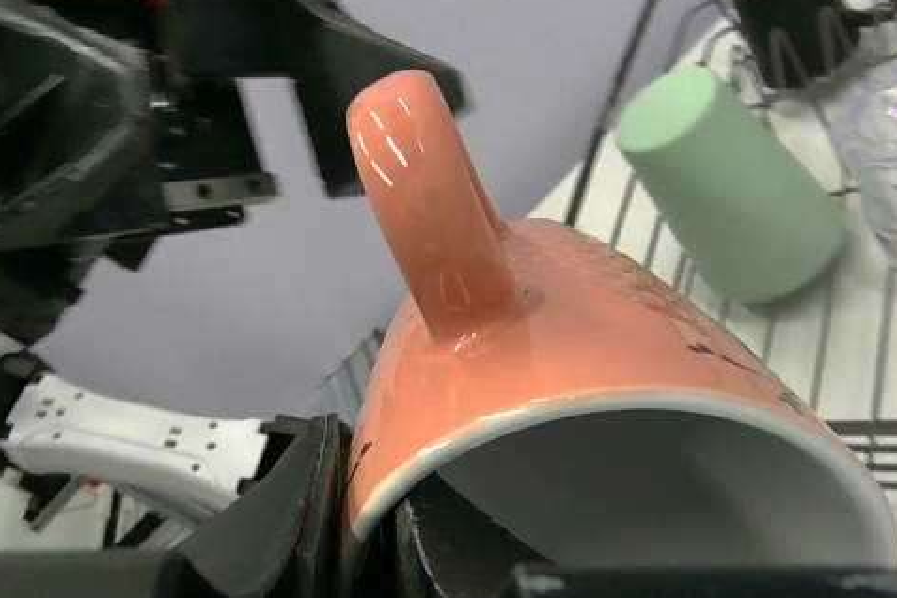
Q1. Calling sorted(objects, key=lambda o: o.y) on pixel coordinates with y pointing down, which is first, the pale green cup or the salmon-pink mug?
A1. The pale green cup

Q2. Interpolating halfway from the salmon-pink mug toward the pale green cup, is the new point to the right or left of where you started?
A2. Right

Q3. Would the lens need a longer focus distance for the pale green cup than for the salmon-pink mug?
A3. Yes

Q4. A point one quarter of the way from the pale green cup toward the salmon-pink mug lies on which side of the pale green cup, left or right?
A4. Left

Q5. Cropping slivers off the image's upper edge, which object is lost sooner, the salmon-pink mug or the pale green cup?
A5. The pale green cup

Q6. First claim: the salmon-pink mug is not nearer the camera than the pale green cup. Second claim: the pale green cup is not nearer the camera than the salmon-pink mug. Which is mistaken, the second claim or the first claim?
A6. The first claim

